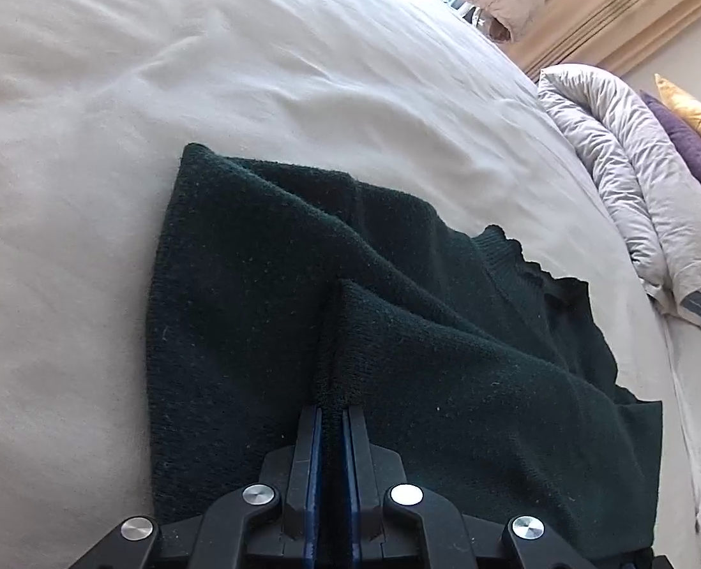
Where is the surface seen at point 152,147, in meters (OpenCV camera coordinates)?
(-0.078, -0.056, 0.138)

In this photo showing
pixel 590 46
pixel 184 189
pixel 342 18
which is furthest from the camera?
pixel 590 46

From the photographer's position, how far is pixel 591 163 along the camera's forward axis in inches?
37.19

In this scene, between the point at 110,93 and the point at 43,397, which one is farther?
the point at 110,93

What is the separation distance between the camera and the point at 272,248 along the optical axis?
0.130 m

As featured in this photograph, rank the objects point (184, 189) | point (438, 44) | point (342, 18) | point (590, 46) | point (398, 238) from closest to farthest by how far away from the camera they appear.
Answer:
point (184, 189)
point (398, 238)
point (342, 18)
point (438, 44)
point (590, 46)

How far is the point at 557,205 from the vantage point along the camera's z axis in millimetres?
467

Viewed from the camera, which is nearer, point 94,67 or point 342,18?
point 94,67

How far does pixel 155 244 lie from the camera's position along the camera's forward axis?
0.122 metres

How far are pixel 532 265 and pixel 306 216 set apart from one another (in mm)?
202

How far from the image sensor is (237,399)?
0.109 meters

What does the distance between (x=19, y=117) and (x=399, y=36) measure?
44.6 centimetres

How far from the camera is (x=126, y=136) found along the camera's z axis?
0.132 metres

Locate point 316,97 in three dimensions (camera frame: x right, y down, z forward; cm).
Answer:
(-2.0, -11.8, 22.8)

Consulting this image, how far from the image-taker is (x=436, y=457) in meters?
0.132

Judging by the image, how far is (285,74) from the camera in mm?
224

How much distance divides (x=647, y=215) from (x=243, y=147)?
3.351ft

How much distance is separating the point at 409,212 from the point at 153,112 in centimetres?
13.0

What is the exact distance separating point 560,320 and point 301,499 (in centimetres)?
26.4

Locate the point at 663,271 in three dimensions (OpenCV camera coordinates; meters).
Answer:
(0.749, -0.048, 0.731)

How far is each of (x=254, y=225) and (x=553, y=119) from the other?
121.2 cm

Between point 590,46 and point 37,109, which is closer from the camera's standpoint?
point 37,109

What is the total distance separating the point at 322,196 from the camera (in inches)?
6.36
